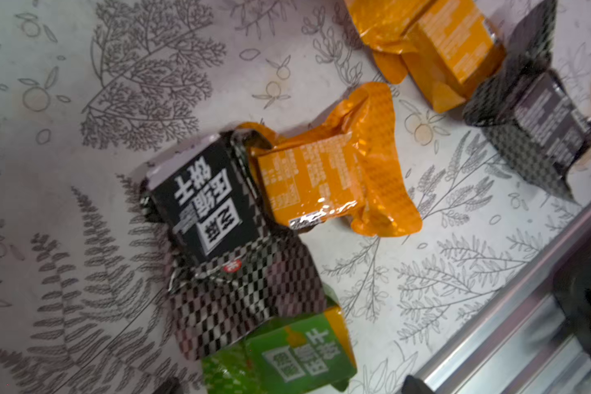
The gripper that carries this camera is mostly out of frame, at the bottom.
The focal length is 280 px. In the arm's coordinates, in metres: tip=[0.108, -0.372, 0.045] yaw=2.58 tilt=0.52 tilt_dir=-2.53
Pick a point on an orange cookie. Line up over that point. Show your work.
Orange cookie: at (331, 176)
Going straight down, the gripper lands at: (291, 372)
Gap right in the picture ≈ 0.017 m
Gap up in the picture ≈ 0.071 m
Picture right, in the arm's axes = (cos(yaw), sin(yaw)) = (cos(2.58), sin(2.58)) = (-0.846, 0.533)
Picture up, in the arm's axes = (-sin(yaw), cos(yaw)) = (-0.533, -0.846)
Move = gap right × picture right + gap up × picture up = 0.017 × (-0.846, 0.533) + 0.071 × (-0.533, -0.846) = (-0.052, -0.051) m
Goal = tip + move = (0.108, -0.372) + (-0.052, -0.051) = (0.056, -0.423) m
Length of the move = √((-0.052)² + (-0.051)²) = 0.073 m
Lined up before the move (within 0.02 m)? 0.073 ≥ 0.02, so no
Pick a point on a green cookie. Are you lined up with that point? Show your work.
Green cookie: at (280, 367)
Going straight down, the gripper lands at: (291, 372)
Gap right in the picture ≈ -0.005 m
Gap up in the picture ≈ 0.002 m
Picture right, in the arm's axes = (cos(yaw), sin(yaw)) = (cos(2.58), sin(2.58)) = (-0.846, 0.533)
Picture up, in the arm's axes = (-sin(yaw), cos(yaw)) = (-0.533, -0.846)
Move = gap right × picture right + gap up × picture up = -0.005 × (-0.846, 0.533) + 0.002 × (-0.533, -0.846) = (0.003, -0.004) m
Goal = tip + move = (0.108, -0.372) + (0.003, -0.004) = (0.111, -0.376) m
Length of the move = √(0.003² + (-0.004)²) = 0.005 m
Lined up (within 0.02 m)? 0.005 < 0.02, so yes
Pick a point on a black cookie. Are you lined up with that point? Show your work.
Black cookie: at (212, 206)
Going straight down, the gripper lands at: (291, 372)
Gap right in the picture ≈ -0.030 m
Gap up in the picture ≈ 0.058 m
Picture right, in the arm's axes = (cos(yaw), sin(yaw)) = (cos(2.58), sin(2.58)) = (-0.846, 0.533)
Picture up, in the arm's axes = (-sin(yaw), cos(yaw)) = (-0.533, -0.846)
Move = gap right × picture right + gap up × picture up = -0.030 × (-0.846, 0.533) + 0.058 × (-0.533, -0.846) = (-0.006, -0.065) m
Goal = tip + move = (0.108, -0.372) + (-0.006, -0.065) = (0.102, -0.437) m
Length of the move = √((-0.006)² + (-0.065)²) = 0.065 m
Lined up (within 0.02 m)? 0.065 ≥ 0.02, so no
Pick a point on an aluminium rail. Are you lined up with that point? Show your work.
Aluminium rail: at (509, 359)
Going straight down, the gripper lands at: (291, 372)
Gap right in the picture ≈ 0.126 m
Gap up in the picture ≈ -0.016 m (measured in the arm's xy plane; from this camera angle, the point appears above the landing spot)
Picture right, in the arm's axes = (cos(yaw), sin(yaw)) = (cos(2.58), sin(2.58)) = (-0.846, 0.533)
Picture up, in the arm's axes = (-sin(yaw), cos(yaw)) = (-0.533, -0.846)
Move = gap right × picture right + gap up × picture up = 0.126 × (-0.846, 0.533) + (-0.016) × (-0.533, -0.846) = (-0.098, 0.081) m
Goal = tip + move = (0.108, -0.372) + (-0.098, 0.081) = (0.010, -0.291) m
Length of the move = √((-0.098)² + 0.081²) = 0.127 m
Lined up (within 0.02 m)? 0.127 ≥ 0.02, so no
